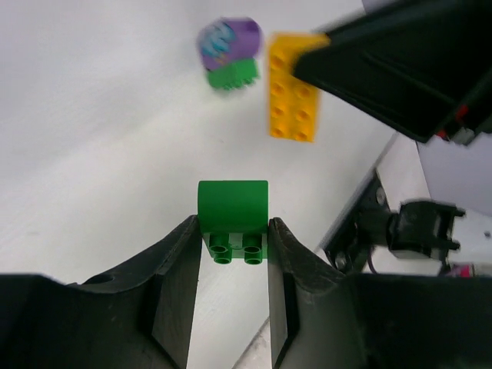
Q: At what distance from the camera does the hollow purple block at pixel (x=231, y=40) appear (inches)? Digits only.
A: 10.6
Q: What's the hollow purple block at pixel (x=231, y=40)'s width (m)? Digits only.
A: 0.037
